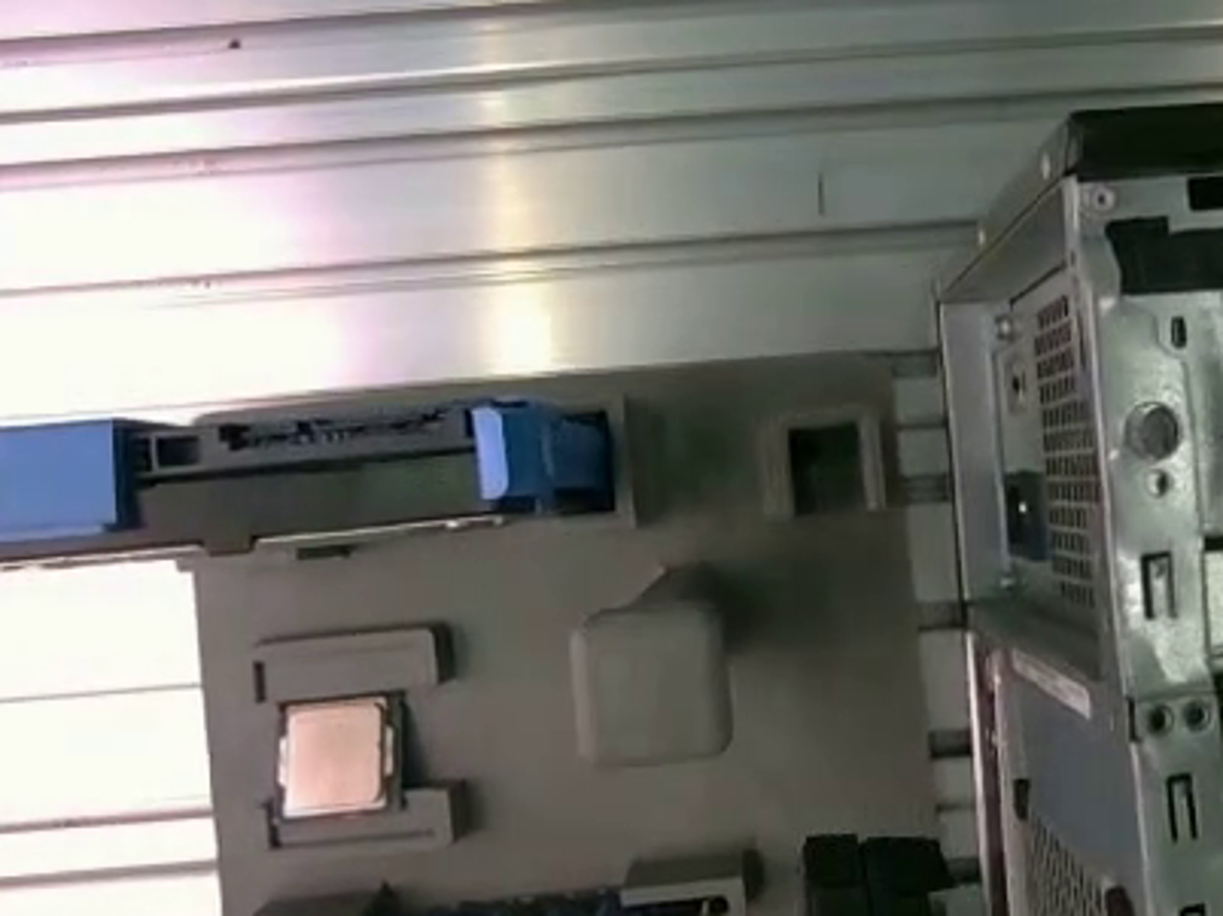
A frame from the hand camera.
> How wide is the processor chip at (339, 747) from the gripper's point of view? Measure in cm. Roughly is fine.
The width of the processor chip at (339, 747) is 3 centimeters.
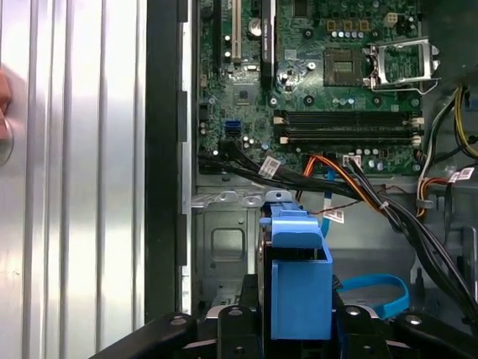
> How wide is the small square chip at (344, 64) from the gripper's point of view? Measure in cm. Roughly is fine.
The width of the small square chip at (344, 64) is 4 centimeters.
